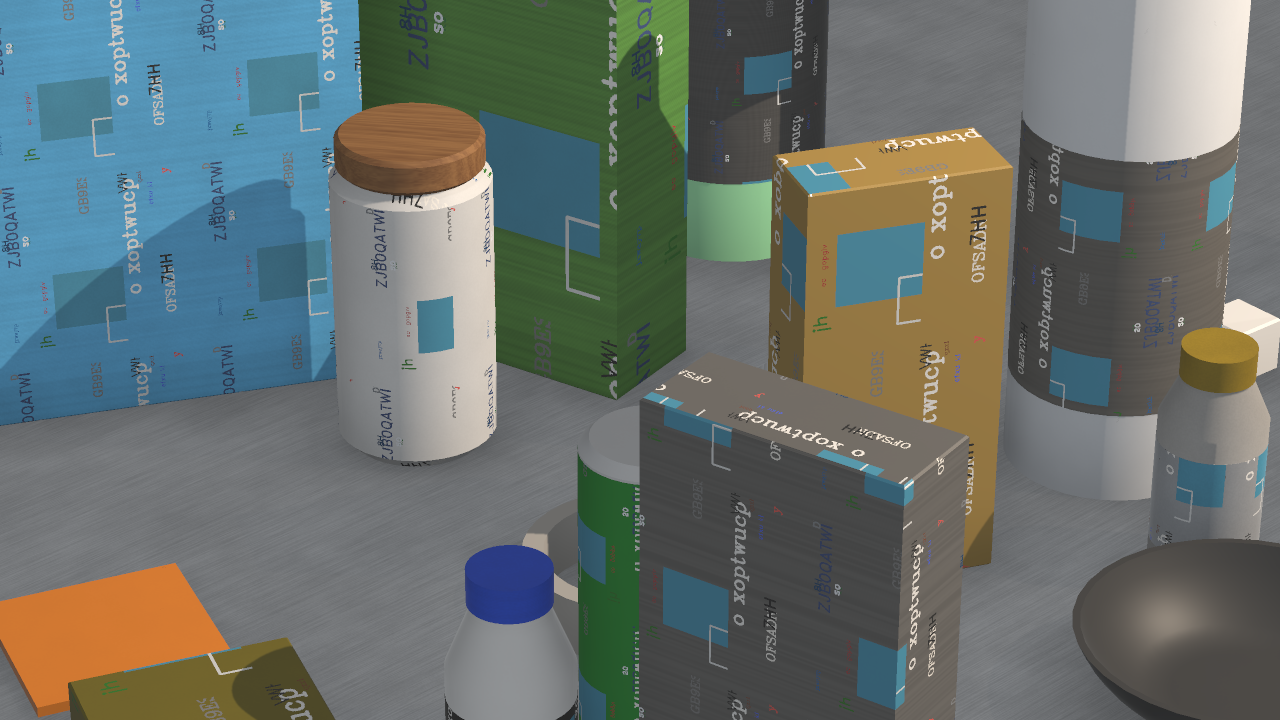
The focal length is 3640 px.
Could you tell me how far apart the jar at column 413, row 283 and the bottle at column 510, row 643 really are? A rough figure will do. It comes to 0.3m.
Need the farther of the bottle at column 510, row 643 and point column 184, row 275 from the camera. Point column 184, row 275 is farther.
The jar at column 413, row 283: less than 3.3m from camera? Yes
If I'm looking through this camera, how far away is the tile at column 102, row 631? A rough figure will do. It's about 1.4m away.
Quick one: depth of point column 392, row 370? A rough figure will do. 1.5m.
